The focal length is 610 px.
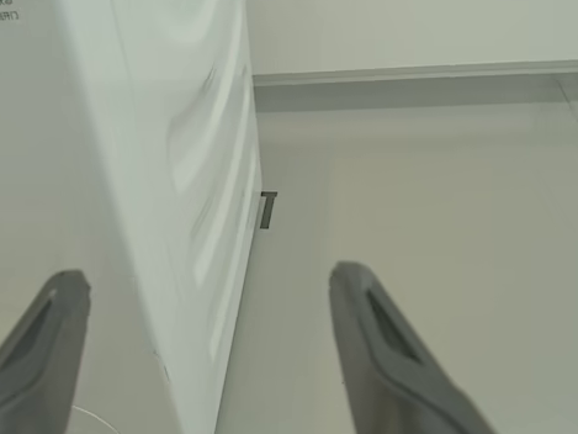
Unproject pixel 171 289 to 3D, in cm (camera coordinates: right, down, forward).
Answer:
(-7.8, 4.8, 40.0)

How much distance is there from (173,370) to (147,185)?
0.142m

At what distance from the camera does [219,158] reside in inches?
21.17

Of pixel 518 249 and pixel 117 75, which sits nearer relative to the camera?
pixel 117 75

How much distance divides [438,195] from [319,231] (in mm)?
168

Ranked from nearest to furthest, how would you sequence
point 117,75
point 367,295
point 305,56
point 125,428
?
point 367,295, point 117,75, point 125,428, point 305,56

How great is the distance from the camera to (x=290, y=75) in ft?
3.168

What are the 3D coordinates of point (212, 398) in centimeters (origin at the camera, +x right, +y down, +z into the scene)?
(-6.7, 15.6, 52.3)

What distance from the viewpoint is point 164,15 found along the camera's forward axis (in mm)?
370

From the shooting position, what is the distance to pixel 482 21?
2.999 ft

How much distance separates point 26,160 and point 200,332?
21.8 centimetres

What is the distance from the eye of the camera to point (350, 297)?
0.103 meters

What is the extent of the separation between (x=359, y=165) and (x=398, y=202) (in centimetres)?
10.2

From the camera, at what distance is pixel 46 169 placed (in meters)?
0.300

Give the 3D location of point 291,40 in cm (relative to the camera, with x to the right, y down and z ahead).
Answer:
(0.1, -26.7, 92.9)

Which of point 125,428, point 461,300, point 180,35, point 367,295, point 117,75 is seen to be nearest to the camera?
point 367,295

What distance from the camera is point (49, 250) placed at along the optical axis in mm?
339

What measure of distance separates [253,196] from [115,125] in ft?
1.492

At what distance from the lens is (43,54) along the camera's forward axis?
258mm

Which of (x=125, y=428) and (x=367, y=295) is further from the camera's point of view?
(x=125, y=428)

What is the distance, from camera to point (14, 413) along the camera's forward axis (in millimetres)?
75

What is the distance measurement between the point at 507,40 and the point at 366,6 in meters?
0.212
